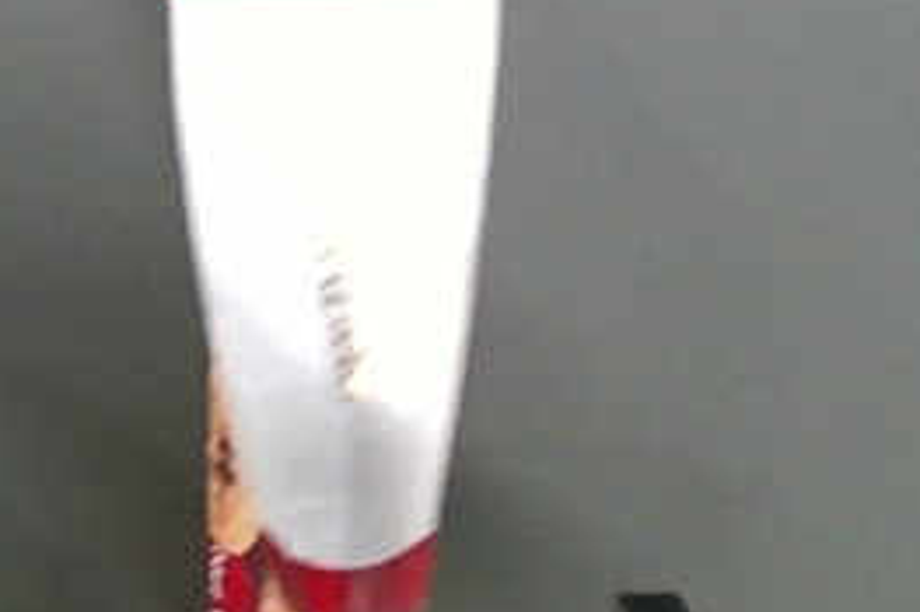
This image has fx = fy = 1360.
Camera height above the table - 25.1 cm.
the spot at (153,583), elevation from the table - 0.0 cm.
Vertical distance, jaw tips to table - 10.2 cm.
